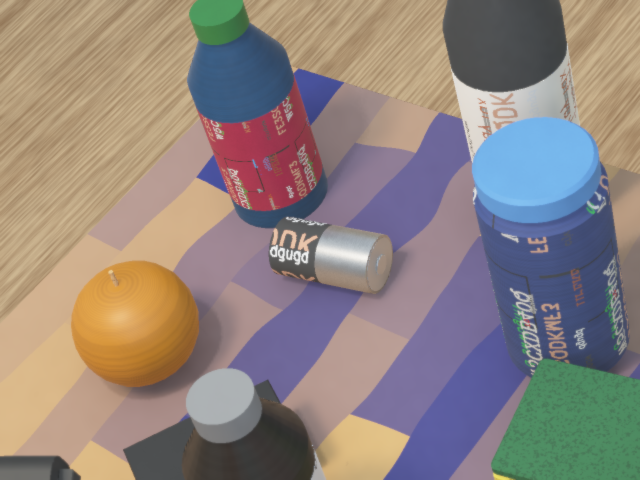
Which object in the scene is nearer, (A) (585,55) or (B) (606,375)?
(B) (606,375)

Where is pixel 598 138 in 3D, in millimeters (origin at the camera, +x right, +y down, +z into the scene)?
(318, -116, 1806)

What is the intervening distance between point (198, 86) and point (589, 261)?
250mm

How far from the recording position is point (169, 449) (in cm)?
78.0

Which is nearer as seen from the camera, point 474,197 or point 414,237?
point 474,197

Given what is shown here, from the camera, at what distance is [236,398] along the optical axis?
26.20 inches

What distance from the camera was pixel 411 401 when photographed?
812 mm

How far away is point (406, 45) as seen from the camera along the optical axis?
2.001 m

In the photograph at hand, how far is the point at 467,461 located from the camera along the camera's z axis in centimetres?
77.8

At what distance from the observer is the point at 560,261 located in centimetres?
72.5

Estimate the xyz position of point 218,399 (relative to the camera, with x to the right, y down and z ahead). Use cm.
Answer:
(-4.3, 6.7, 66.7)

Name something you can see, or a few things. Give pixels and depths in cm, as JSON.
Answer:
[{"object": "battery", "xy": [331, 254], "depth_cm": 85.6}, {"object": "jar", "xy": [551, 244], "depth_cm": 71.6}]

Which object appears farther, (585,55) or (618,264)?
(585,55)

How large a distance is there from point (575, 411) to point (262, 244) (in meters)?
0.247

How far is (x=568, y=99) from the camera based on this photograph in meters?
0.808

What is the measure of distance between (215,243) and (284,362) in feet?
0.354

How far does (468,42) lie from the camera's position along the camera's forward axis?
0.772 m
